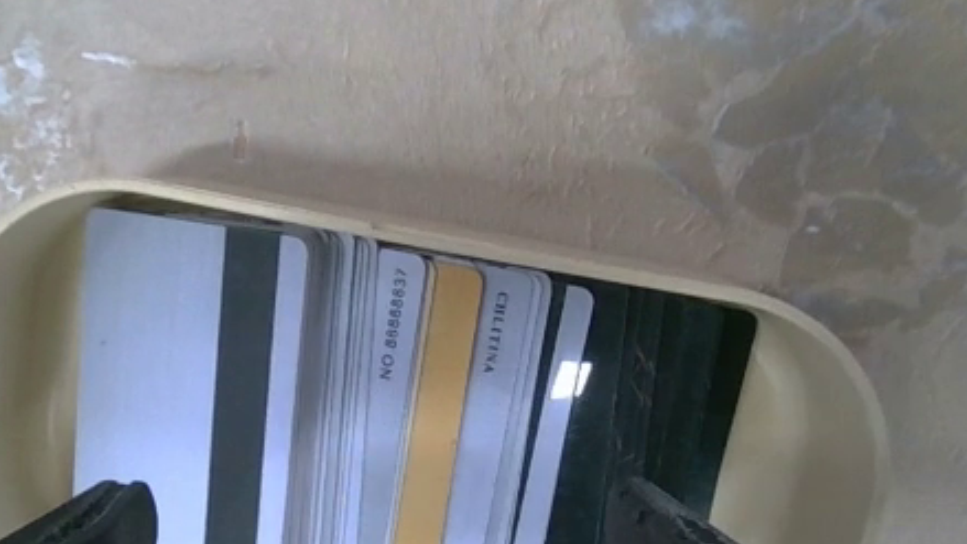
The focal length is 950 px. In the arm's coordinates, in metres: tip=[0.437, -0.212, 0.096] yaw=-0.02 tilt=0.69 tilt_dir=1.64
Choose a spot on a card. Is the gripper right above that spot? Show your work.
Card: pixel (454, 305)
Spot straight below the gripper: (411, 414)
Offset right in the picture: about 0.009 m
Offset up in the picture: about 0.025 m
Picture right, in the arm's axes = (cos(yaw), sin(yaw)) = (cos(-0.02), sin(-0.02)) = (1.000, -0.020)
Picture up, in the arm's axes = (-sin(yaw), cos(yaw)) = (0.020, 1.000)
Move = offset right * picture right + offset up * picture up = 0.009 * (1.000, -0.020) + 0.025 * (0.020, 1.000) = (0.009, 0.025) m
New position = tip + move = (0.437, -0.212) + (0.009, 0.025) = (0.446, -0.187) m
Distance to move = sqrt(0.009^2 + 0.025^2) = 0.027 m
Lined up (within 0.02 m)? 0.027 >= 0.02, so no
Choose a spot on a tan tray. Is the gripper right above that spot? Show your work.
Tan tray: pixel (805, 454)
Spot straight below the gripper: (411, 414)
Offset right in the picture: about 0.090 m
Offset up in the picture: about -0.011 m
Picture right, in the arm's axes = (cos(yaw), sin(yaw)) = (cos(-0.02), sin(-0.02)) = (1.000, -0.020)
Picture up, in the arm's axes = (-sin(yaw), cos(yaw)) = (0.020, 1.000)
Move = offset right * picture right + offset up * picture up = 0.090 * (1.000, -0.020) + (-0.011) * (0.020, 1.000) = (0.090, -0.013) m
New position = tip + move = (0.437, -0.212) + (0.090, -0.013) = (0.527, -0.225) m
Distance to move = sqrt(0.090^2 + (-0.013)^2) = 0.091 m
Lined up (within 0.02 m)? 0.091 >= 0.02, so no
